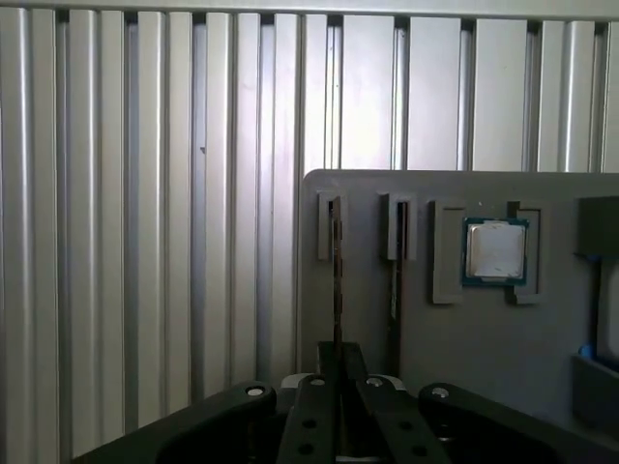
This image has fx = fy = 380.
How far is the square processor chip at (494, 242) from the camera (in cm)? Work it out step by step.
Actual size: about 3.7 cm
Endpoints: (493, 284), (496, 218)
Size in the image = sqrt((496 - 493)^2 + (284 - 218)^2) = 66 px
Depth = focal length * actual size / size in the image = 380 * 3.7 / 66 = 21.3 cm
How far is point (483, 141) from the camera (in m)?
0.225
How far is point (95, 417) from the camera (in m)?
0.228
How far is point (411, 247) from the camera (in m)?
0.206
